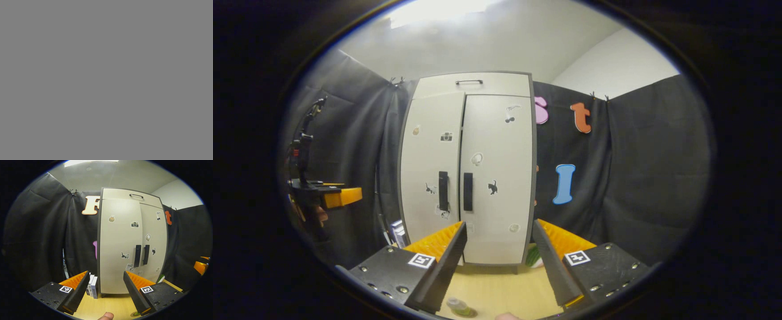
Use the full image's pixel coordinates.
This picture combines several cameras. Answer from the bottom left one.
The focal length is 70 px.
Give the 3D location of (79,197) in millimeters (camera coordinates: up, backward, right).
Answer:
(608, -705, -350)

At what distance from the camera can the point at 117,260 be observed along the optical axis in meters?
0.397

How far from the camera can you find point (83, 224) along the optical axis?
742mm

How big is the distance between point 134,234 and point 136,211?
0.172 m

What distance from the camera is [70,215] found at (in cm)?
70.1

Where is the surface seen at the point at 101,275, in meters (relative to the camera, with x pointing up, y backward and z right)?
(-0.256, -0.407, -0.033)

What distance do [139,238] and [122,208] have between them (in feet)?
0.755

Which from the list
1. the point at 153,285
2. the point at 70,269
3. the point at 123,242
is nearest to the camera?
the point at 153,285

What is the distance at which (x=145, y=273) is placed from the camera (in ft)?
1.323

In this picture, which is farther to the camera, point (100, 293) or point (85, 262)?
point (85, 262)

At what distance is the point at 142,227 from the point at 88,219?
0.556 m

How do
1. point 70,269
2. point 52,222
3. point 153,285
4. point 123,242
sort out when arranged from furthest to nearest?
point 70,269 > point 52,222 > point 123,242 > point 153,285

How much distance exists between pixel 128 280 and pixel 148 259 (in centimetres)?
39.7

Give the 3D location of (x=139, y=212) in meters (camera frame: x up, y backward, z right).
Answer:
(0.201, -0.386, 0.212)

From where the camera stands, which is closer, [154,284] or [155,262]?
[154,284]

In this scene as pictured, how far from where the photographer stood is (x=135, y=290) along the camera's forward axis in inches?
2.53

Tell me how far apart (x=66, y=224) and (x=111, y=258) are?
627 millimetres

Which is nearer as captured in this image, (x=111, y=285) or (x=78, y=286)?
(x=78, y=286)

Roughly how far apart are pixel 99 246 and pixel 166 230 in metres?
0.514

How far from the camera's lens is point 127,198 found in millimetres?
412

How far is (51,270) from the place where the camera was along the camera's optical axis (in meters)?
0.434

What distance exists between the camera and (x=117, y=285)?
0.405 metres

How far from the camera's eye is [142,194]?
409 millimetres
